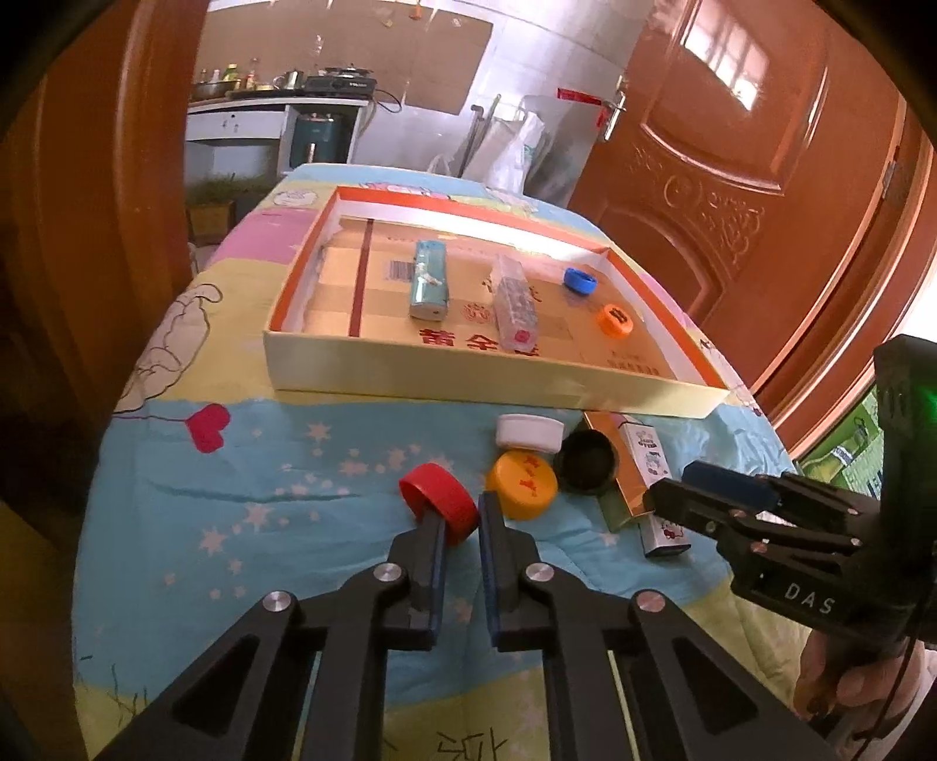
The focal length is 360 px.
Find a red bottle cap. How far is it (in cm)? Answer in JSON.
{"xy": [440, 502], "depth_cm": 11.0}
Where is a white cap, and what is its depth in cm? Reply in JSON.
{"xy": [529, 432], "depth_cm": 14.8}
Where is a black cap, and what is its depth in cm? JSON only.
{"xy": [589, 463], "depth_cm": 15.8}
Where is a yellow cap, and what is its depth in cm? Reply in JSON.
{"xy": [523, 483], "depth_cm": 14.5}
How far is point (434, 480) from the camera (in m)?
0.115
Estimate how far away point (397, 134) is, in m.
1.505
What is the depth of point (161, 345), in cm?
13.7
